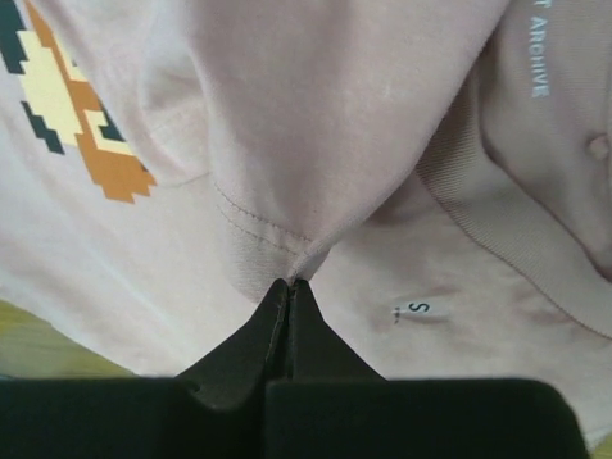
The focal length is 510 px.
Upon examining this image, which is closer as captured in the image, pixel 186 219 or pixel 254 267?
pixel 254 267

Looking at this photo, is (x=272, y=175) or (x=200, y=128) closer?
(x=272, y=175)

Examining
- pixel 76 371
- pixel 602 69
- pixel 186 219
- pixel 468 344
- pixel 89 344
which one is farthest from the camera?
pixel 76 371

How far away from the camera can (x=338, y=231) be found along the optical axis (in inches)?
5.66

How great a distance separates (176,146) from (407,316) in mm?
115

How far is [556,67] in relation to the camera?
0.124m

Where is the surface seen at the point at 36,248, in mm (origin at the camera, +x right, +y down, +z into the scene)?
(-180, 12, 336)

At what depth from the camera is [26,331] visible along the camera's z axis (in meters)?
0.450

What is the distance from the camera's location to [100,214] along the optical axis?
272mm

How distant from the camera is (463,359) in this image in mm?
191

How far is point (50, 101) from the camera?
241 millimetres

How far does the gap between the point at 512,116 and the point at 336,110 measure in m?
0.048

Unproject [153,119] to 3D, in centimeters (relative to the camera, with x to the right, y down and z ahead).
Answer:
(-6.1, -4.4, 20.1)

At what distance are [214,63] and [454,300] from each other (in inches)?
4.48

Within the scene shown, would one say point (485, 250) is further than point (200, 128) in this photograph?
No

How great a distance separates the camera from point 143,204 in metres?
0.246

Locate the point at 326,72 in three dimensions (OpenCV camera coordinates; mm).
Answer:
(6, -43, 136)

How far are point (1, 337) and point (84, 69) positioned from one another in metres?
0.401

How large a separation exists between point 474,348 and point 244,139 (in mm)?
114

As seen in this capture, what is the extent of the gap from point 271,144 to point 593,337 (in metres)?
0.114

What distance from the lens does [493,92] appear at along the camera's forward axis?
5.26 inches

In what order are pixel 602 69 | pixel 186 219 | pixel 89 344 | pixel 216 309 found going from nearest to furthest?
pixel 602 69 → pixel 186 219 → pixel 216 309 → pixel 89 344

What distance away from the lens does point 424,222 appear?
168 millimetres
